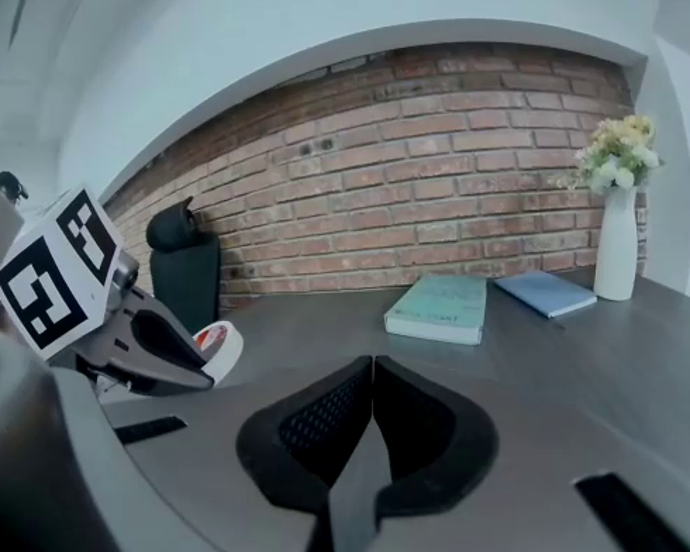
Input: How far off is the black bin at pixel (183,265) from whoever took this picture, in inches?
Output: Approximately 28.0 inches.
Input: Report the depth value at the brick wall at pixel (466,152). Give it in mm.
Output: It's about 445 millimeters away.
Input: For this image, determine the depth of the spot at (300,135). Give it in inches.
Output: 22.4 inches.
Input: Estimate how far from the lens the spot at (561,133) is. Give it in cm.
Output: That's 32.9 centimeters.
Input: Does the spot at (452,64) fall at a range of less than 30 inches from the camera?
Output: yep
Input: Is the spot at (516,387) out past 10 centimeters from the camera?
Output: yep
